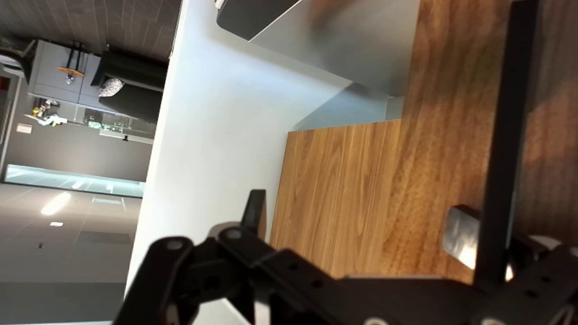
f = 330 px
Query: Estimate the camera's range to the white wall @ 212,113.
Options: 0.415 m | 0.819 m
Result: 0.819 m
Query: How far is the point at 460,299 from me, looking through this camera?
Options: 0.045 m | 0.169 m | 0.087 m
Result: 0.087 m
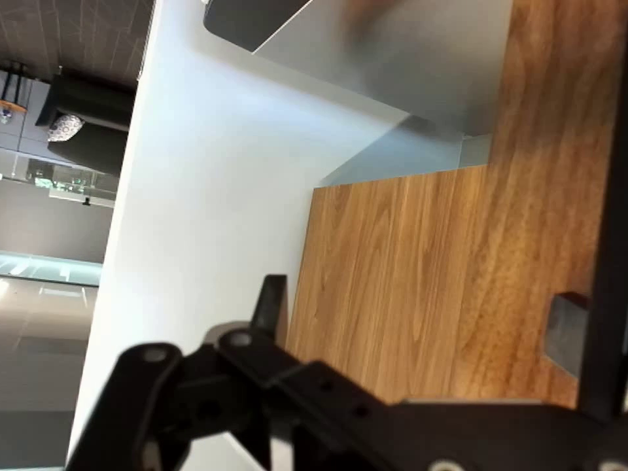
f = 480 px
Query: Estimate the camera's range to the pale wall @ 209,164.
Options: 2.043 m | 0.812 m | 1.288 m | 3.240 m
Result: 0.812 m
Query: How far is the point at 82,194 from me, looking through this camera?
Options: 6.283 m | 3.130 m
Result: 6.283 m
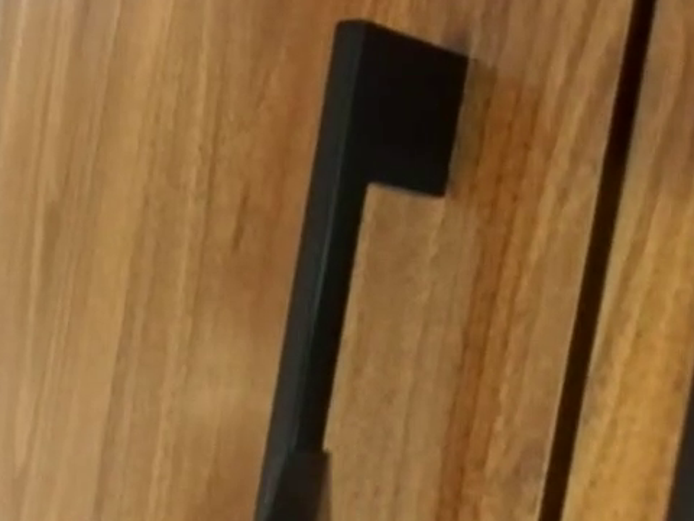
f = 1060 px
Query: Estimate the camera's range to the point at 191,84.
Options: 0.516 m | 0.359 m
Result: 0.359 m
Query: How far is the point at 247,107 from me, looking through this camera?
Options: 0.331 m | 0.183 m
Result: 0.331 m
